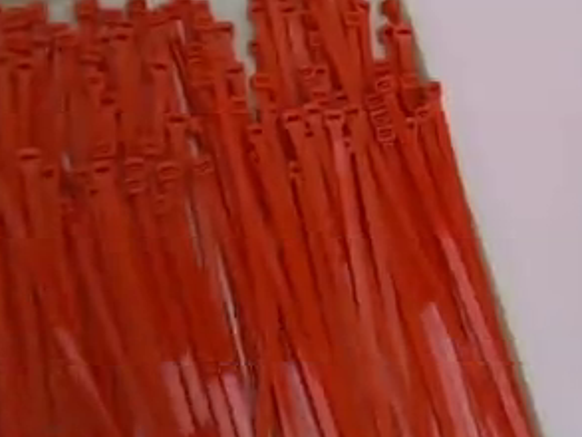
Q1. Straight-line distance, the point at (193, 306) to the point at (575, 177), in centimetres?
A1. 20.6 centimetres

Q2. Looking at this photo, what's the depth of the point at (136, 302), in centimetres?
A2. 33.2 centimetres

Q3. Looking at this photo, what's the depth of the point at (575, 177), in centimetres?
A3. 39.3 centimetres

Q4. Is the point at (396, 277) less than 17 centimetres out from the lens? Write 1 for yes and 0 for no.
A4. 0

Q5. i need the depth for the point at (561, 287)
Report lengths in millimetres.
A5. 373 millimetres

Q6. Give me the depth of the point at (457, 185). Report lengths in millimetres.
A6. 366 millimetres

